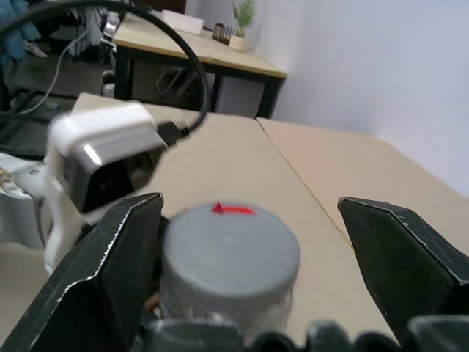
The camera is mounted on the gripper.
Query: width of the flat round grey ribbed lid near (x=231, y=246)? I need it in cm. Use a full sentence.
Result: A gripper closing on the flat round grey ribbed lid near (x=231, y=246) needs an opening of about 4.2 cm.
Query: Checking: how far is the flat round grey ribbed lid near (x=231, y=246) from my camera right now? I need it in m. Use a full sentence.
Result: The flat round grey ribbed lid near (x=231, y=246) appears at a camera distance of 0.088 m.
